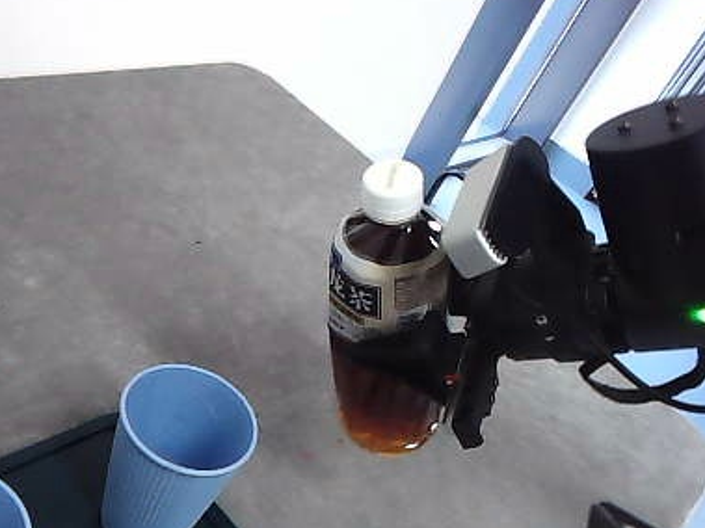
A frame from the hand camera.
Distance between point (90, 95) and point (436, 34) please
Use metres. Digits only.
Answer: 0.873
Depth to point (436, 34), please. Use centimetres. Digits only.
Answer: 167.6
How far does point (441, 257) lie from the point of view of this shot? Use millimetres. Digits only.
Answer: 480
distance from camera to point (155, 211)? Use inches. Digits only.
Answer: 33.5
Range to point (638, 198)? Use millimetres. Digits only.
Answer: 405
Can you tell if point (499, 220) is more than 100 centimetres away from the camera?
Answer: no
